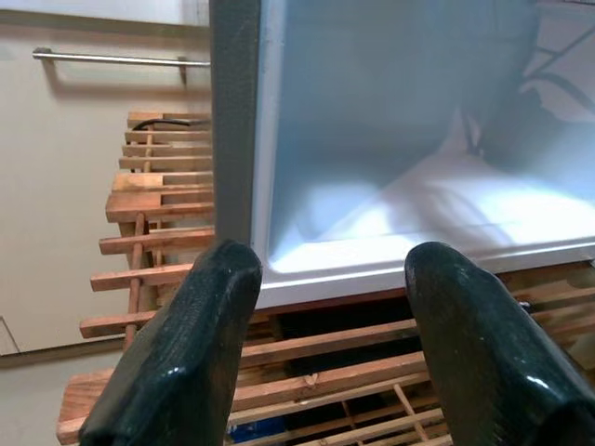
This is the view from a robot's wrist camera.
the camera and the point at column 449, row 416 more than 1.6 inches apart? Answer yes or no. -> yes
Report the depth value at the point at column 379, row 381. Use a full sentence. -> The z-distance from the camera to the point at column 379, row 381 is 10.1 inches.
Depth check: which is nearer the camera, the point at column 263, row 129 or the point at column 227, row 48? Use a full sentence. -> Of the point at column 263, row 129 and the point at column 227, row 48, the shallower in depth is the point at column 227, row 48.
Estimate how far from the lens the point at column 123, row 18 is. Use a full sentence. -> Seen from the camera, the point at column 123, row 18 lies at a depth of 19.0 inches.
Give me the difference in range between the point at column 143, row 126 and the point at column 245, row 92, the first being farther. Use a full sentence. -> The point at column 143, row 126 is farther from the camera than the point at column 245, row 92 by 14.0 inches.
